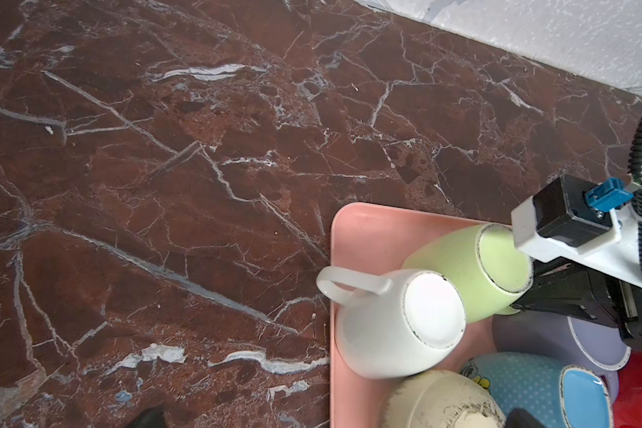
With the camera turning leftward, would whatever is at the centre of the current view leave the shot later or earlier than the green mug seen at (477,257)?
a: earlier
b: later
=> b
If a gradient fades the image to black at its top edge, which of the green mug seen at (477,257) or the blue mug seen at (561,393) would be dimmed more?
a: the blue mug
b: the green mug
=> b
